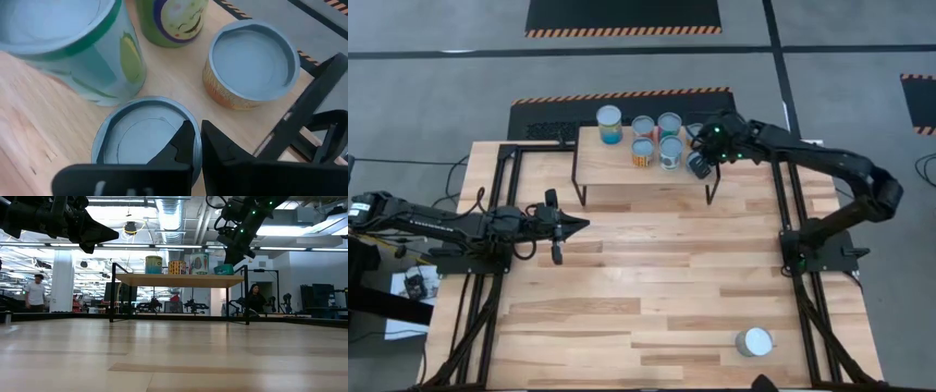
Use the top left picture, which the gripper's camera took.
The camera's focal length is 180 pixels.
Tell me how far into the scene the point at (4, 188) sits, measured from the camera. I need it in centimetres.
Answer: 26.8 cm.
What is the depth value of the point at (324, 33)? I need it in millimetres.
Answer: 1269 mm.
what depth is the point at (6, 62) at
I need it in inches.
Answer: 13.0 in.
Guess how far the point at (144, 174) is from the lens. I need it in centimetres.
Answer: 3.6 cm.
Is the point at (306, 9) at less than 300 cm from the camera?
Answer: Yes.
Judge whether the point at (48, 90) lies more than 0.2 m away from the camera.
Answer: Yes.
